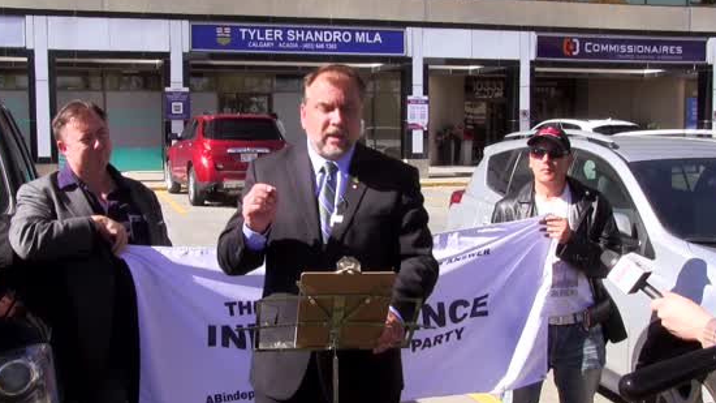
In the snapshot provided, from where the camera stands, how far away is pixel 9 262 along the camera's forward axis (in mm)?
3135

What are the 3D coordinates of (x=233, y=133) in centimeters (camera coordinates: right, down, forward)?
(-241, -131, 1584)

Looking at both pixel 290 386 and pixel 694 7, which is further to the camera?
pixel 694 7

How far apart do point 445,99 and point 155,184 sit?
1333cm

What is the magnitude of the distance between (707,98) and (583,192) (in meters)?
26.8

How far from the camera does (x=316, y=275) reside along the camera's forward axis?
2.37m

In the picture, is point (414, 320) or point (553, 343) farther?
point (553, 343)

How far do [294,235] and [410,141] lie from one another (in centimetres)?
2200

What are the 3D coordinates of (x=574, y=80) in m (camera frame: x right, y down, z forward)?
(9.04, -5.05, 34.51)

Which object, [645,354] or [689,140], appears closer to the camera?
[645,354]

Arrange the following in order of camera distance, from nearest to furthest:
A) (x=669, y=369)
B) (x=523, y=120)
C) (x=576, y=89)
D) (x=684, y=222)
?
(x=669, y=369) < (x=684, y=222) < (x=523, y=120) < (x=576, y=89)

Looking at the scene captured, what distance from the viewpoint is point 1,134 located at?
4260 mm

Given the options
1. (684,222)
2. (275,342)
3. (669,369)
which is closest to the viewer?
(669,369)

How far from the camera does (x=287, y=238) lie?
279cm

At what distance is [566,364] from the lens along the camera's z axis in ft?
12.4

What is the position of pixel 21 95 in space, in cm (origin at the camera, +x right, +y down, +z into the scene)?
(-1109, -348, 2682)

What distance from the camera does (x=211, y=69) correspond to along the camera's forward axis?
1127 inches

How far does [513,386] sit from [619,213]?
158 centimetres

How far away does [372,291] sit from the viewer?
2.46 metres

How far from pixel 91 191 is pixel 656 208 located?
10.9 ft

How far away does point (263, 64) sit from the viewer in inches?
1104

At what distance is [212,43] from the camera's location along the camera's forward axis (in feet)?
75.7

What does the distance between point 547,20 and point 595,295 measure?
24780 millimetres
